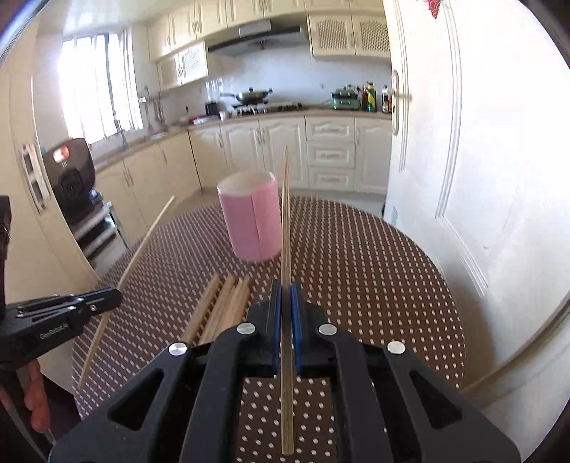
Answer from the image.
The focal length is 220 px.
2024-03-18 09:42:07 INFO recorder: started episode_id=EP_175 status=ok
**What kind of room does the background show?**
A kitchen with pale cabinets.

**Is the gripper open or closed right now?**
It looks closed, or nearly so.

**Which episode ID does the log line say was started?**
The log line gives the episode ID as EP_175.

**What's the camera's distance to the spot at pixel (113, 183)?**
About 1.22 m.

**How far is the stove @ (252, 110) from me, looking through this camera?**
About 1.80 m.

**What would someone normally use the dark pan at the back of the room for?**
It is normally used for cooking or frying food.

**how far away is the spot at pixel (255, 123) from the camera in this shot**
About 1.72 m.

